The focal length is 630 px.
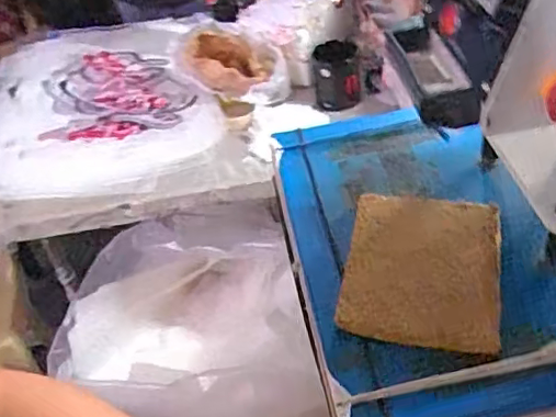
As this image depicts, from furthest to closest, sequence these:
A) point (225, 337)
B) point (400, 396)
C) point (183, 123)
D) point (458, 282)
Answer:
point (225, 337) > point (183, 123) > point (458, 282) > point (400, 396)

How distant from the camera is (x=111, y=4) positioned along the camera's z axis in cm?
210.3

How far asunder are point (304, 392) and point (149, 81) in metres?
0.65

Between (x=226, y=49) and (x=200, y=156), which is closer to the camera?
(x=200, y=156)

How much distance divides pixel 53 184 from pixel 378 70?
608mm

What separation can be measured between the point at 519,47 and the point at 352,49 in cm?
71.2

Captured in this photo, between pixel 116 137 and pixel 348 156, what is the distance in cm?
53.8

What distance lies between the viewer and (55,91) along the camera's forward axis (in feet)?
4.13

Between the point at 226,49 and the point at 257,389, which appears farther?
the point at 226,49

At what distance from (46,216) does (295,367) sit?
460 millimetres

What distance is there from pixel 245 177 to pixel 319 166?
297mm

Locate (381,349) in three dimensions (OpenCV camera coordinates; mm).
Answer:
(86, 117, 516)

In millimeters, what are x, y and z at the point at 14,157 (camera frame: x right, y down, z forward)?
(-460, -89, 1134)

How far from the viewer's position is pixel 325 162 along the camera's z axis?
0.71 m

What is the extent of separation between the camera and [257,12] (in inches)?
47.50

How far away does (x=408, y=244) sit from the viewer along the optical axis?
0.58 meters

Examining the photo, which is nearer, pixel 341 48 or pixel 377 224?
pixel 377 224

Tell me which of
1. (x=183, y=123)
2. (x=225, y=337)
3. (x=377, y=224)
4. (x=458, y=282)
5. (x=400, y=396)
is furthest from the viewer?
(x=225, y=337)

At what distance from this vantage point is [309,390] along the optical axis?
1028 millimetres

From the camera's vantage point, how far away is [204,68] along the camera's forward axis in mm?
1139

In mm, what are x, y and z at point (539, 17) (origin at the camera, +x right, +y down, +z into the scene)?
(165, -121, 387)

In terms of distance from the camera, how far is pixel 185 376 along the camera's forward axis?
1.02 metres

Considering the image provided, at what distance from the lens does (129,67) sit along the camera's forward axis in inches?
50.80
